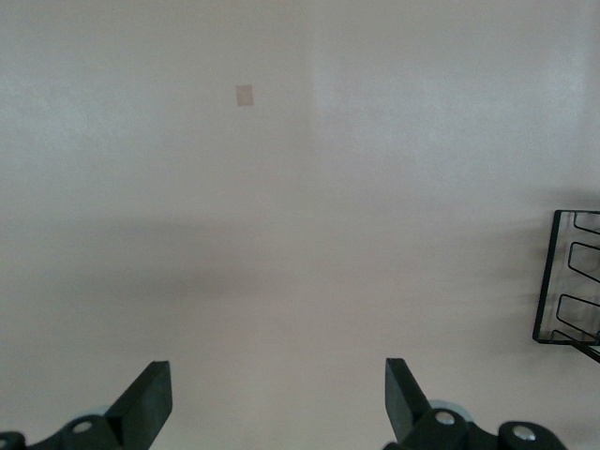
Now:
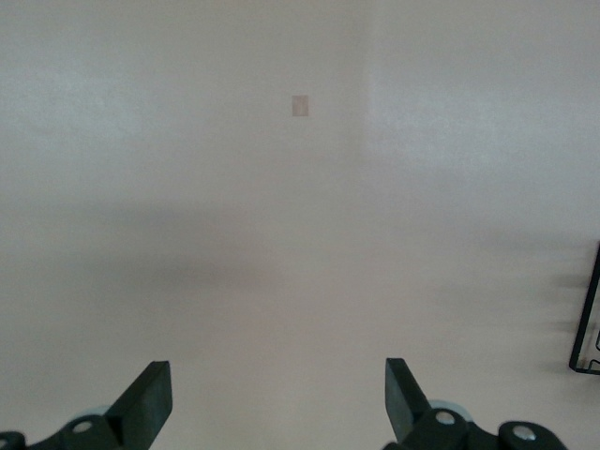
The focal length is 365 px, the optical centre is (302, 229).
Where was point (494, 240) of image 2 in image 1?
[449, 217]
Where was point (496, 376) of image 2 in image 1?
[462, 353]
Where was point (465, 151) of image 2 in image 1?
[412, 130]
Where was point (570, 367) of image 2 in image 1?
[533, 338]
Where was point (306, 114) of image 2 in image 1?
[251, 103]
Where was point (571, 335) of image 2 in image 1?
[531, 307]
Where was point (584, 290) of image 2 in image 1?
[541, 261]
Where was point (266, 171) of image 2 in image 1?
[216, 162]
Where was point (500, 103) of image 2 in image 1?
[443, 80]
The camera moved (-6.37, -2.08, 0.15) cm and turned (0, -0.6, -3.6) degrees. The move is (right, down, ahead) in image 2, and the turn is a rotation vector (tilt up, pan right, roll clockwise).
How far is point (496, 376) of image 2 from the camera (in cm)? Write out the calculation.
In image 1: (462, 353)
Lens distortion: small
Without the rotation = (462, 353) rotated by (0, 0.6, 3.6) degrees = (458, 364)
Parallax in x = 458 - 496 = -38 px
Pixels from centre = 458 - 302 = 156 px
Depth = (focal length * move right - pixels from centre * move ahead) / parallax = (365 * (-6.37) - 156 * 0.15) / (-38) = (-2325.05 - 23.4) / (-38) = -2348.45 / (-38) = 61.8 cm
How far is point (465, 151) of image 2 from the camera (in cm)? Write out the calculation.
In image 1: (412, 130)
Lens distortion: small
Without the rotation = (412, 130) rotated by (0, 0.6, 3.6) degrees = (422, 137)
Parallax in x = 422 - 465 = -43 px
Pixels from centre = 422 - 302 = 120 px
Depth = (focal length * move right - pixels from centre * move ahead) / parallax = (365 * (-6.37) - 120 * 0.15) / (-43) = (-2325.05 - 18) / (-43) = -2343.05 / (-43) = 54.5 cm
